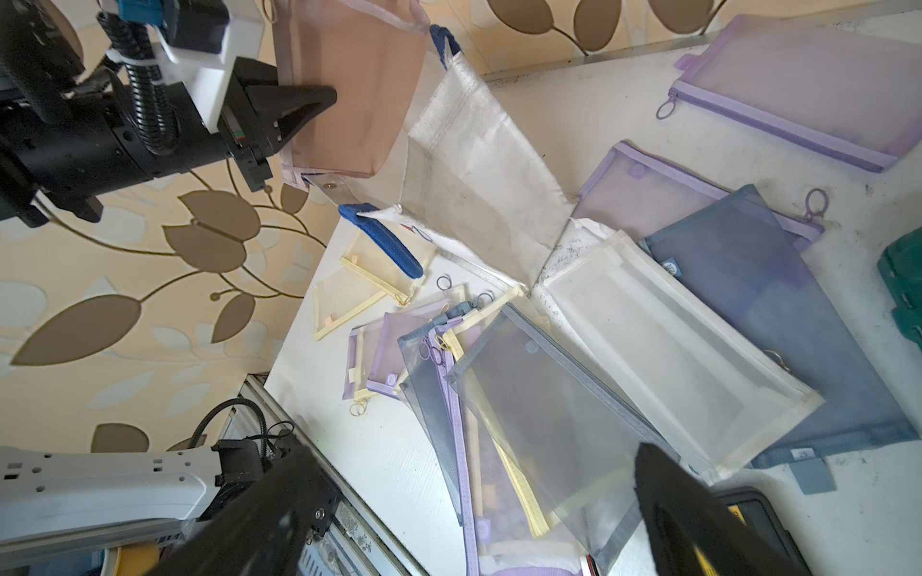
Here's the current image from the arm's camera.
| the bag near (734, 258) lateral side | Right |
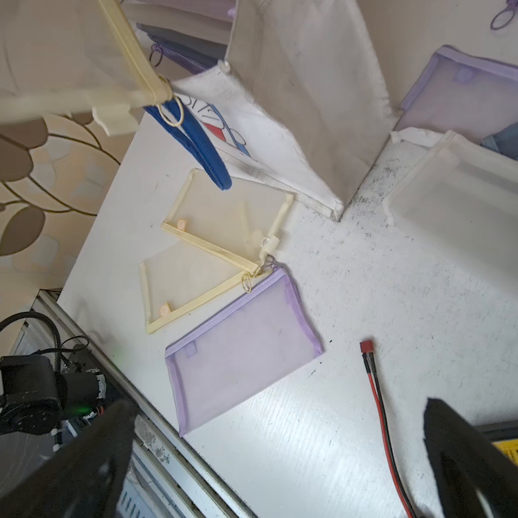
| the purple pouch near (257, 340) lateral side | Left |
